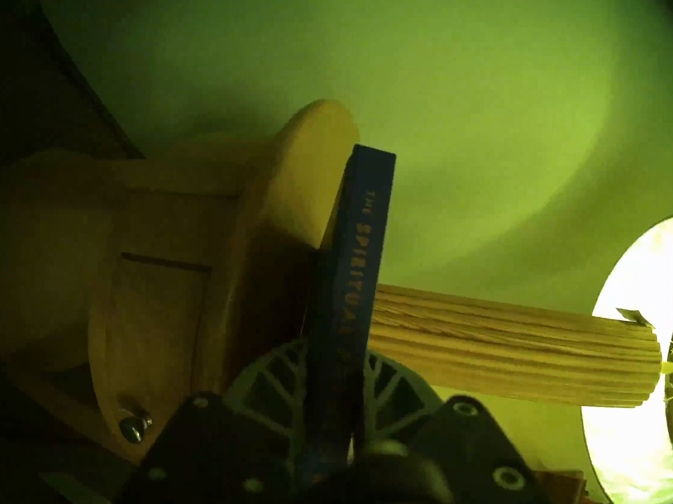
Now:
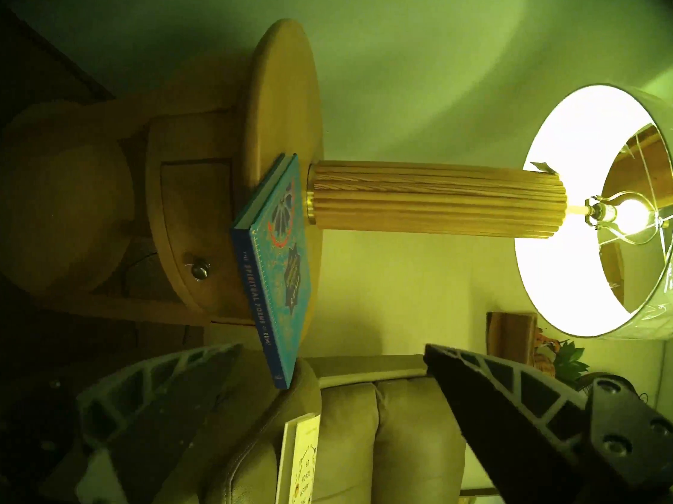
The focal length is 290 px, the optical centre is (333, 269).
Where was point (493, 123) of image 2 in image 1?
[551, 256]
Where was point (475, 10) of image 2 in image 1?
[547, 127]
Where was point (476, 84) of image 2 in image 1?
[537, 212]
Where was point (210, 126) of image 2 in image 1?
[198, 215]
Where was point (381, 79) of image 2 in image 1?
[432, 200]
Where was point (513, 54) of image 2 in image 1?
[583, 180]
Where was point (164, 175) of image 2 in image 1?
[120, 271]
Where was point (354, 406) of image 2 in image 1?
out of view
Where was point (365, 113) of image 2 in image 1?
[409, 234]
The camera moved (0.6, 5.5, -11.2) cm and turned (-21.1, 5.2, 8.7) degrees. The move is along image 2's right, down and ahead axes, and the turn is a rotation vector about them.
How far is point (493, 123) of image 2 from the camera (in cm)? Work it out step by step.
Same point in image 1: (551, 256)
Lens distortion: too large to triangulate
Depth by eye: about 80.4 cm
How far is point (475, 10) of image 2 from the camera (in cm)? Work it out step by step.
Same point in image 1: (547, 127)
Lens distortion: too large to triangulate
Depth by eye: about 43.8 cm
